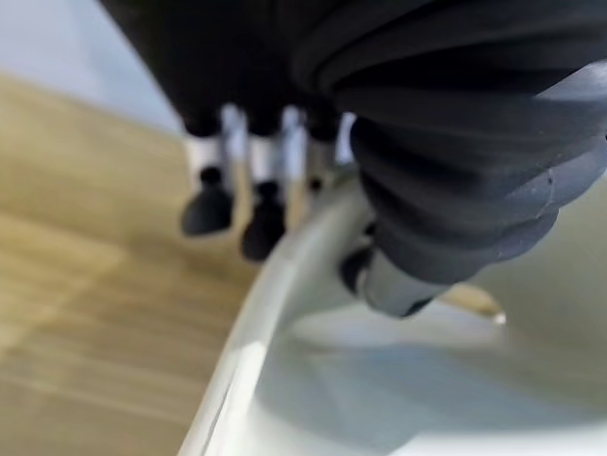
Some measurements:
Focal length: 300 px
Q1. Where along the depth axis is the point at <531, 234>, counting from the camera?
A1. 76 mm

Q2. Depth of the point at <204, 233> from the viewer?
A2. 136 mm

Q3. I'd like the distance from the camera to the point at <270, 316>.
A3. 88 mm

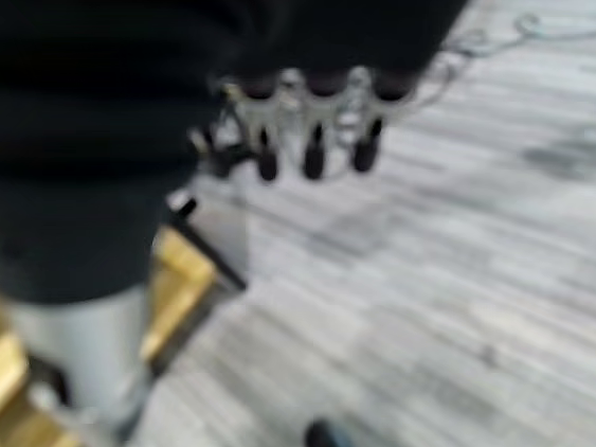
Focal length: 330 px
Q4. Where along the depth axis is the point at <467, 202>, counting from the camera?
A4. 745 mm

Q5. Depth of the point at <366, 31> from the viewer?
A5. 110 mm

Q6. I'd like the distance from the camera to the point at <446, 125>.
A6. 911 mm

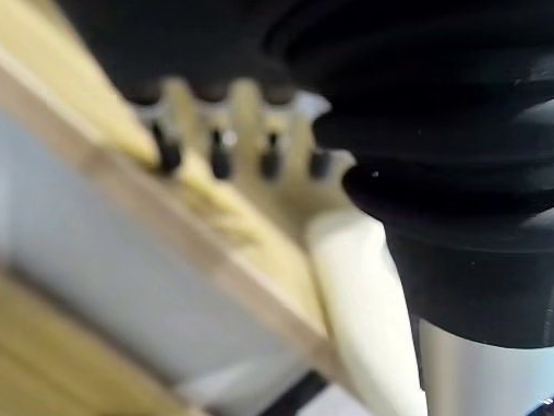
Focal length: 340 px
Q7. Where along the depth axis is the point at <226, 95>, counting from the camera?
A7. 117 mm

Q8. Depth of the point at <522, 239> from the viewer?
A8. 64 mm

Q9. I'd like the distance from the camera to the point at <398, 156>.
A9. 69 mm

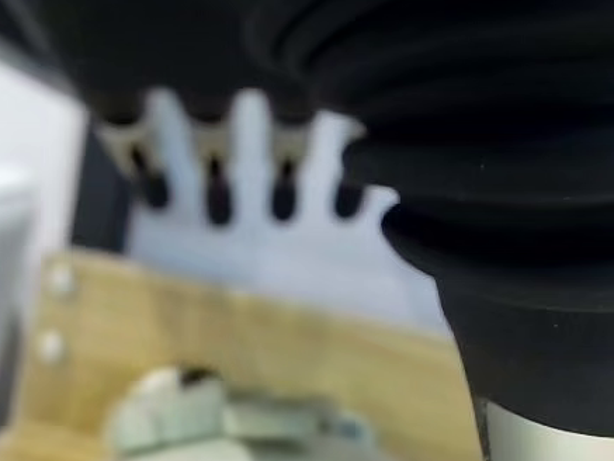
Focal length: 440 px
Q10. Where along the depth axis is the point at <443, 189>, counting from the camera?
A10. 67 mm

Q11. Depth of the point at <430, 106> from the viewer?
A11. 67 mm

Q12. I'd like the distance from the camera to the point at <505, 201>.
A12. 64 mm

